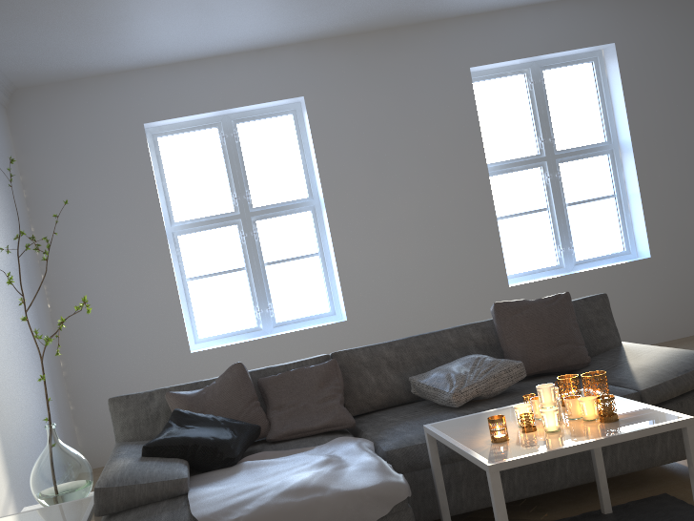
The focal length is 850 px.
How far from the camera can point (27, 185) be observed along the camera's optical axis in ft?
19.7

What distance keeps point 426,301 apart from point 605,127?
211cm

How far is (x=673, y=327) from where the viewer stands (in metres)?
6.91

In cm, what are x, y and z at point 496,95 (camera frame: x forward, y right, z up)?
(695, 119, 131)

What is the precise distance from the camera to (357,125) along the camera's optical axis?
647cm

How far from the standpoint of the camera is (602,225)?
7087 mm

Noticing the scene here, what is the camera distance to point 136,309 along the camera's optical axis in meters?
6.14

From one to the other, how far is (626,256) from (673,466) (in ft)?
11.6

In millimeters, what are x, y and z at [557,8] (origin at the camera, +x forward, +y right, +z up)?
(6783, 1625, 1948)

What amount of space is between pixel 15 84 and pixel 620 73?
457cm

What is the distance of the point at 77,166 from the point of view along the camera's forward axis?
20.0 ft

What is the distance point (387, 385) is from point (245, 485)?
4.03 feet

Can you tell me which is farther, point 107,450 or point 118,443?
point 107,450

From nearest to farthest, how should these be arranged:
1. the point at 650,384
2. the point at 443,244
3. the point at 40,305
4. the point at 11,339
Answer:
the point at 650,384 < the point at 11,339 < the point at 40,305 < the point at 443,244

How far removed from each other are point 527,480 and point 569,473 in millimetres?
179

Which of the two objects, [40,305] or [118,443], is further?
[40,305]

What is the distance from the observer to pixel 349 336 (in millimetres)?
6423

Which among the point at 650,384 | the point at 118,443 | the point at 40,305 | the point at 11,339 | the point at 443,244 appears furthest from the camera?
the point at 443,244

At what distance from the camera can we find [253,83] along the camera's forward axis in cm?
634

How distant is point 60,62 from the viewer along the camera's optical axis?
18.3ft

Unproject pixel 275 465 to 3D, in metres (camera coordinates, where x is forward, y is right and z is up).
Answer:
(3.24, -0.28, -0.80)

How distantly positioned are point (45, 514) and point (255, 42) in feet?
12.7
